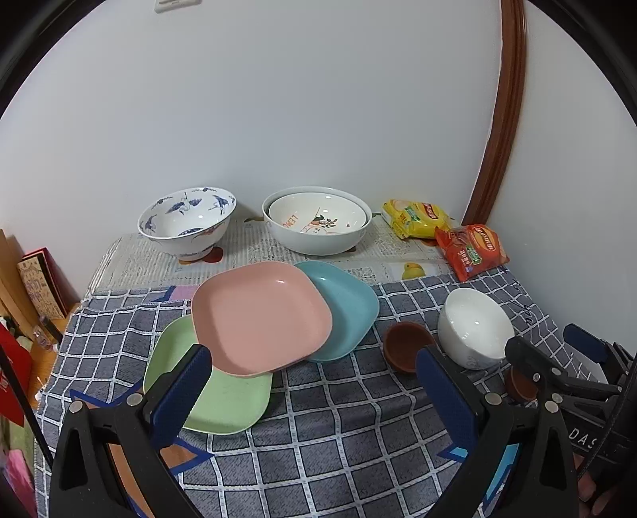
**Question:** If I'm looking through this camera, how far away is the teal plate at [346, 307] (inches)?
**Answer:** 13.3 inches.

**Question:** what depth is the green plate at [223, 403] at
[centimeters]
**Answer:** 22.4 centimeters.

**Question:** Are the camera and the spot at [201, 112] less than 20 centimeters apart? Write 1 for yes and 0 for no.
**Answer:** 0

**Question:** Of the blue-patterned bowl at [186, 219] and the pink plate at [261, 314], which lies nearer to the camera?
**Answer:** The pink plate.

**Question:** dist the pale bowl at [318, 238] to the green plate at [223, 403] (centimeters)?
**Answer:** 25.6 centimeters.

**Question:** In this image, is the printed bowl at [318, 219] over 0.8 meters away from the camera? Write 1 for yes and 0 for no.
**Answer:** 0

